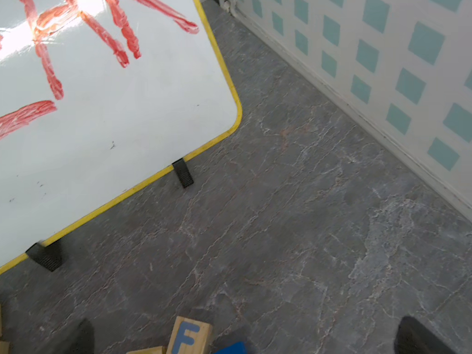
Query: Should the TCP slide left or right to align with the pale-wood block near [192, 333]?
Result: left
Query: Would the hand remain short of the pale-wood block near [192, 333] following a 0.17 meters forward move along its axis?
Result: nope
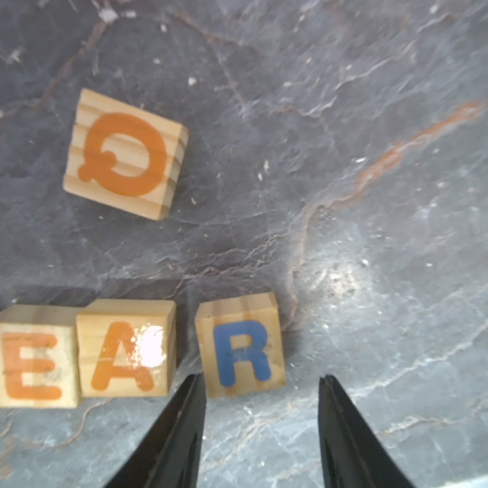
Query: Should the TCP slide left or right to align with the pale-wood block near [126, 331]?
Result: left
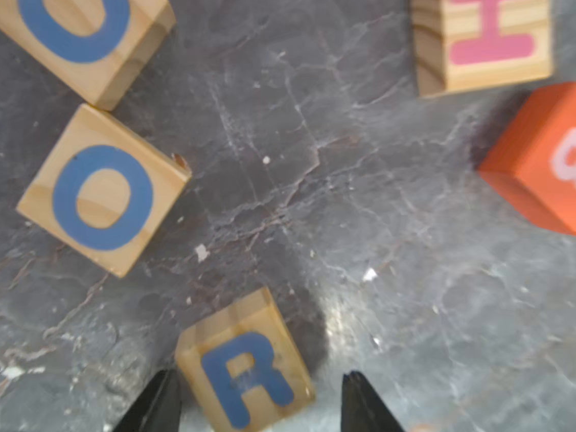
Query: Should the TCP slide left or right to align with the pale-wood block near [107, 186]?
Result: left
